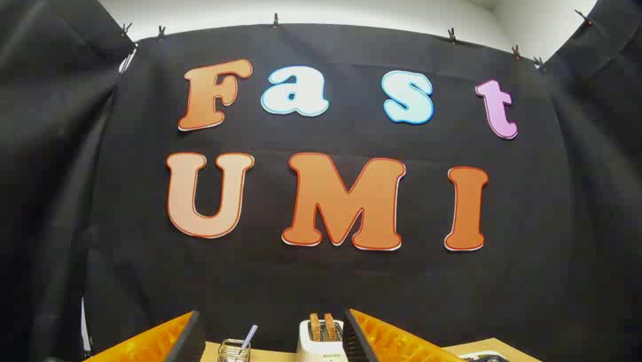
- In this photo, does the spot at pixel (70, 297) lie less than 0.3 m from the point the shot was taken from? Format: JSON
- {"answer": false}
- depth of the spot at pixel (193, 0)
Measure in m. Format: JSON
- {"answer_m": 1.253}
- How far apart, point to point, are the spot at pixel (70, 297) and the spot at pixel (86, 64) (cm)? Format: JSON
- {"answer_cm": 97.7}
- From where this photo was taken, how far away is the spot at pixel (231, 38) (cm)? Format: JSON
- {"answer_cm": 106.0}
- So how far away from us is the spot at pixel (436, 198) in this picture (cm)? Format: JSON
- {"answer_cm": 84.5}
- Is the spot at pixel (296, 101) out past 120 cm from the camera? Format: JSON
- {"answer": false}
